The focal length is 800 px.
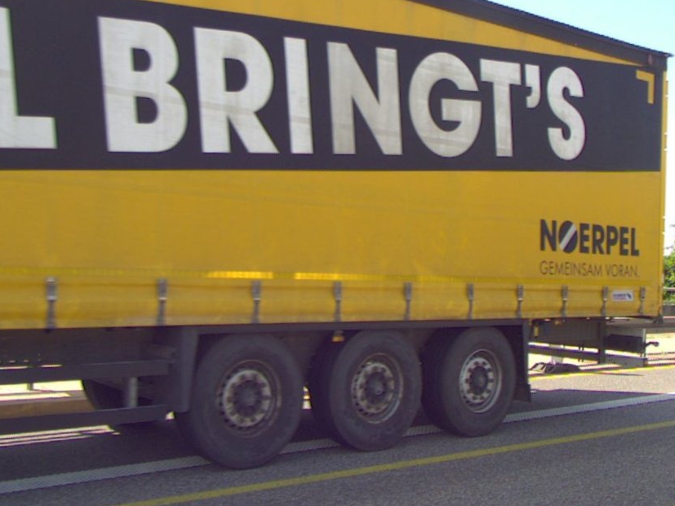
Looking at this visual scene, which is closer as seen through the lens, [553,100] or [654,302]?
[553,100]

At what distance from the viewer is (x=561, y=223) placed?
8487mm

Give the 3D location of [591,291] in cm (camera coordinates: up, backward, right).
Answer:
(-41, -882, 275)

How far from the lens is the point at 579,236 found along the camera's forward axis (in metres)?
8.67

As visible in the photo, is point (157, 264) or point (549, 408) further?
point (549, 408)

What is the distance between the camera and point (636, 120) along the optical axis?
9.36 meters

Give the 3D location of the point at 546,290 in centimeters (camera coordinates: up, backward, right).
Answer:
(-38, -832, 214)

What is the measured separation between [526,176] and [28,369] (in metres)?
5.18

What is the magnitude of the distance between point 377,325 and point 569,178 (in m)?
2.68

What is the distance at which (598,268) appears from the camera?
8827 mm

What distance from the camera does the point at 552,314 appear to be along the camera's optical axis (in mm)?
8345

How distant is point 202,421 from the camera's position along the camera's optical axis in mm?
7651

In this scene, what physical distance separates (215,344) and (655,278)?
18.8 ft

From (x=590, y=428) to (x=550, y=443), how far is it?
1.08 meters

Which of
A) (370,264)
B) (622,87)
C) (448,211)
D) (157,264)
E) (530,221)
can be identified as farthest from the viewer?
(622,87)

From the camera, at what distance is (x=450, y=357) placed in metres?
7.69

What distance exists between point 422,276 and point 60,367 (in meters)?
3.58

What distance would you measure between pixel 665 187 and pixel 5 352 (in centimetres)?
763

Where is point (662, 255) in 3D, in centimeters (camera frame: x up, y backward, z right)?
(-3, -962, 382)

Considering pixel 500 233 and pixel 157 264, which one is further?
pixel 500 233

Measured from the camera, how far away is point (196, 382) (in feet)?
26.9

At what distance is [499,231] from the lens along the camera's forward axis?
7.91m

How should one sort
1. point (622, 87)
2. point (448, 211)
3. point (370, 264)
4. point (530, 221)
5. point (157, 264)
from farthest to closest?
point (622, 87) > point (530, 221) > point (448, 211) > point (370, 264) > point (157, 264)
